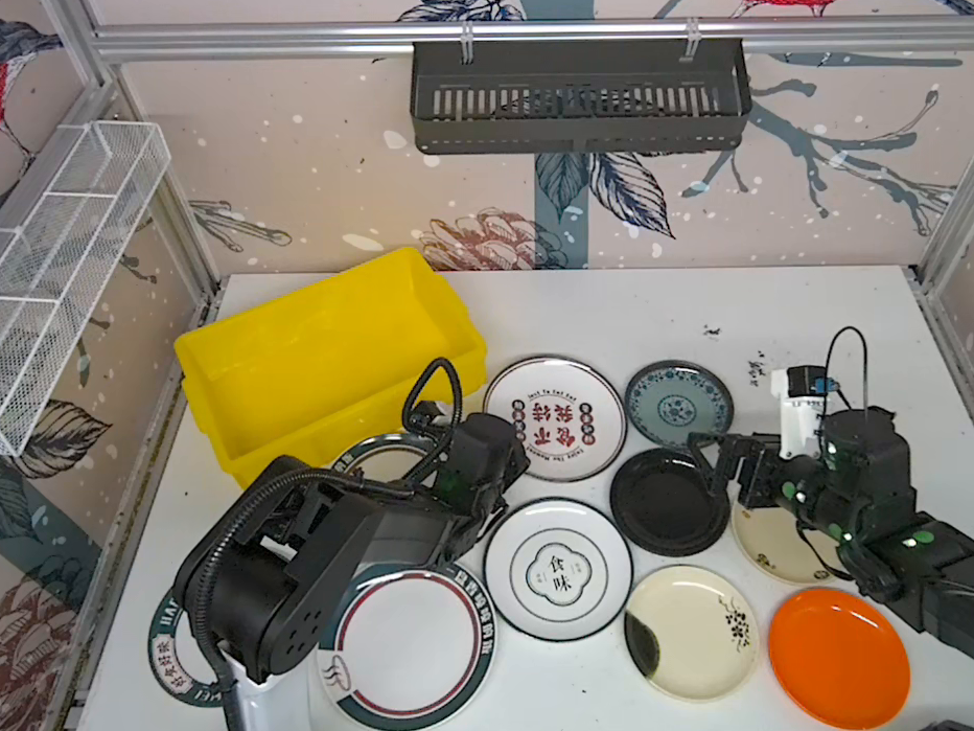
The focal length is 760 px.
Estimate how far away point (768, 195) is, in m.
1.194
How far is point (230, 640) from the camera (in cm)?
49.7
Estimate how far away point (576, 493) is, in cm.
98.7
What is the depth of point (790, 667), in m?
0.834
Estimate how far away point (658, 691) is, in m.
0.817
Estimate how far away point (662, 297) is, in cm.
123.8
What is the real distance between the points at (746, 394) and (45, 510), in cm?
91.1
